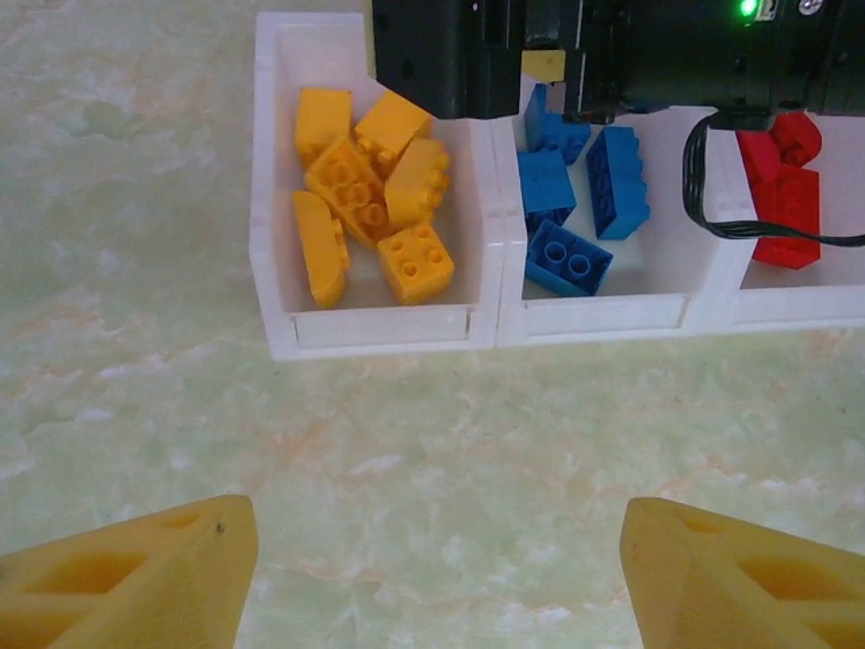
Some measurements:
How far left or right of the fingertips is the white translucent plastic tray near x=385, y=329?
0.029 m to the left.
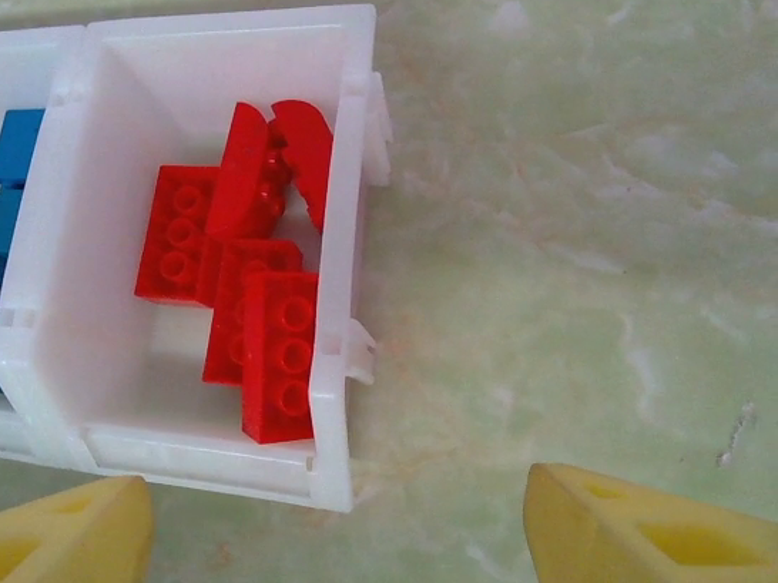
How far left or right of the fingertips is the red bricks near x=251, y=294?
0.031 m to the left.
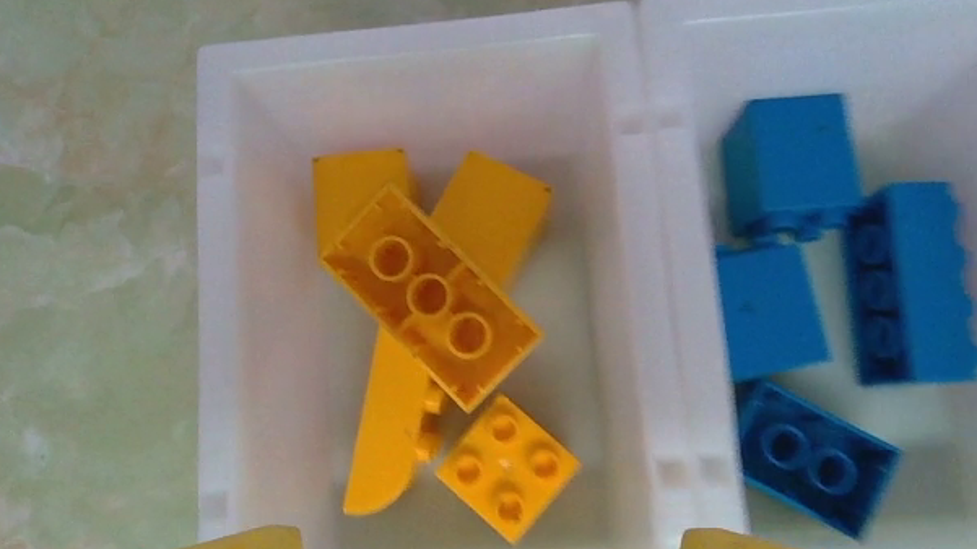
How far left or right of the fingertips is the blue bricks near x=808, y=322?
0.098 m to the right.
